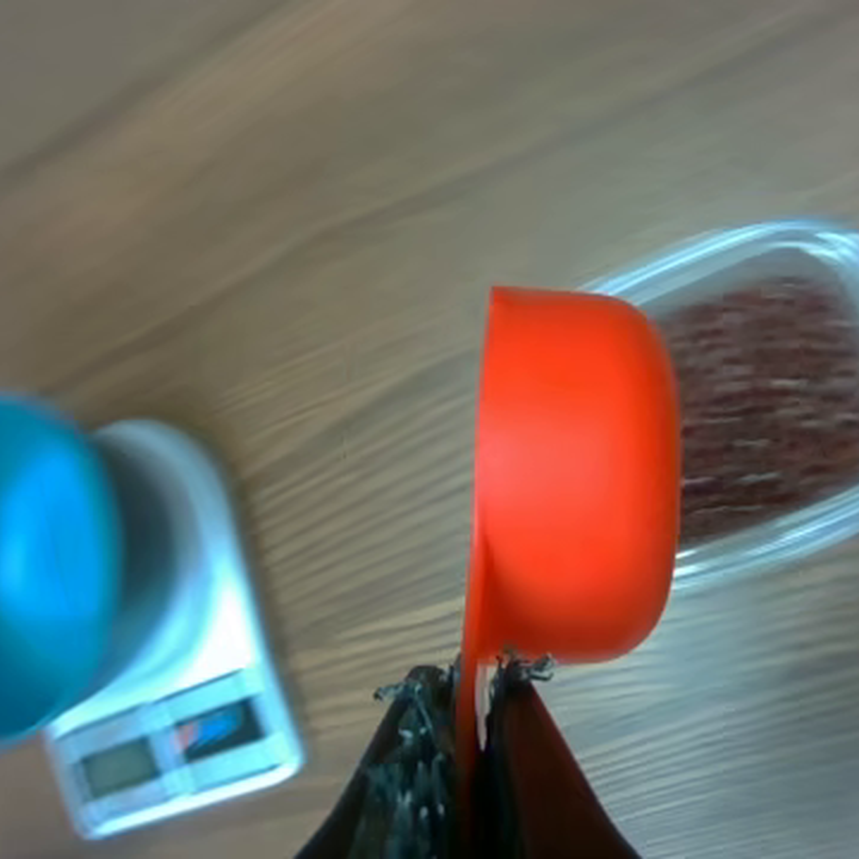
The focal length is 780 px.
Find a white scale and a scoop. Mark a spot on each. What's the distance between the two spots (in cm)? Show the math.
White scale: pixel (177, 740), depth ≈ 42.3 cm
Scoop: pixel (576, 454), depth ≈ 10.3 cm
Gap across the image ≈ 24.8 cm
Depth gap = 42.3 - 10.3 = 32.0 cm
Straight-line distance = √(gap across the image² + depth gap²) = √(24.8² + 32.0²) = 40.5 cm
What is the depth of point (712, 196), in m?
0.364
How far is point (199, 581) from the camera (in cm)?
40.9
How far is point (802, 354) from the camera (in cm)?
30.8
